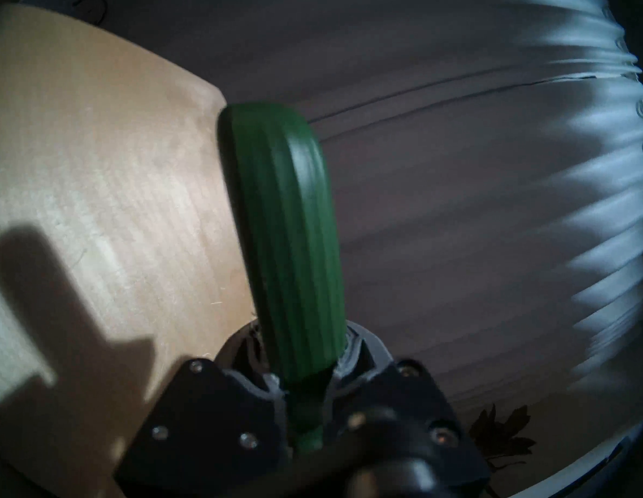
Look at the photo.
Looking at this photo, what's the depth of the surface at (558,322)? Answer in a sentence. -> The surface at (558,322) sits about 125.3 cm away.
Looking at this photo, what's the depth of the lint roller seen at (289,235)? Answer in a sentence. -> The lint roller seen at (289,235) sits about 6.7 cm away.
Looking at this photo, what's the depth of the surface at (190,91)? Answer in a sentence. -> The surface at (190,91) sits about 26.2 cm away.
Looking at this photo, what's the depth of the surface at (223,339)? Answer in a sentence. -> The surface at (223,339) sits about 20.7 cm away.
